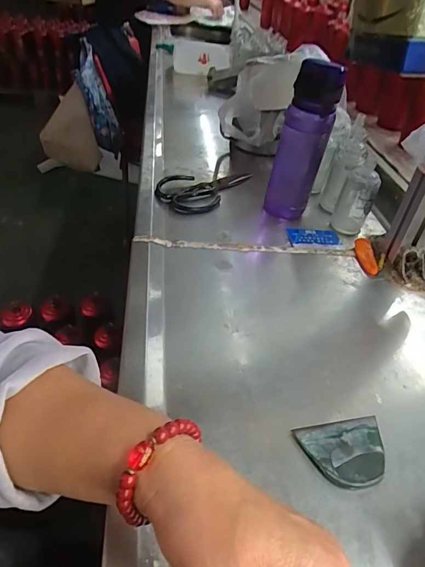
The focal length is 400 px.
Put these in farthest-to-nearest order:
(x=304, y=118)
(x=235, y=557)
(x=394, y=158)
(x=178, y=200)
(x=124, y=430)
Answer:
(x=394, y=158)
(x=178, y=200)
(x=304, y=118)
(x=124, y=430)
(x=235, y=557)

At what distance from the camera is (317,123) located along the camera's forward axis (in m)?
0.59

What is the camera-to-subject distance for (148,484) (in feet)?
0.61

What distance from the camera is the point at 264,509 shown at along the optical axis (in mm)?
172

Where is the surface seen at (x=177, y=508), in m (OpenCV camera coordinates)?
(-0.015, 0.096, 0.171)

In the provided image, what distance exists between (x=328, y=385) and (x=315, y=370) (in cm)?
3.8

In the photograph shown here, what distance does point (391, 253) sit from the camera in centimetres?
58.6

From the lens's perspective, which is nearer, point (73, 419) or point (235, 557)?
point (235, 557)

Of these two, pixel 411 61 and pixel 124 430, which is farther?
pixel 411 61

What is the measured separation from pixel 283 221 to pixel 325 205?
0.341ft

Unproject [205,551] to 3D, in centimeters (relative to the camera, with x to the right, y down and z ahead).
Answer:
(-0.3, 10.5, 15.7)

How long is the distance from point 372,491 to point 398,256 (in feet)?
1.16

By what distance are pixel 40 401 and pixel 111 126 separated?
129.5 cm

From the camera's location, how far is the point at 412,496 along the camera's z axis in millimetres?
338

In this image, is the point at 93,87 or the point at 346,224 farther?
the point at 93,87

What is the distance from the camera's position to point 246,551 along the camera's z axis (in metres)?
0.16

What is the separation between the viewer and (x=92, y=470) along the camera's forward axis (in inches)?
8.06

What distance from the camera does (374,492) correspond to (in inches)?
13.10

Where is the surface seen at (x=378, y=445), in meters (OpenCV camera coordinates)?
(0.150, 0.146, 0.361)

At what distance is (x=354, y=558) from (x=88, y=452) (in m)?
0.23

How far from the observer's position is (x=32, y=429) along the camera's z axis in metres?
0.22

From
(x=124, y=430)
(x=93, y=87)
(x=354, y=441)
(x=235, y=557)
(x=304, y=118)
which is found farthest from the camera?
(x=93, y=87)

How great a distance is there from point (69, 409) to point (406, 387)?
358mm
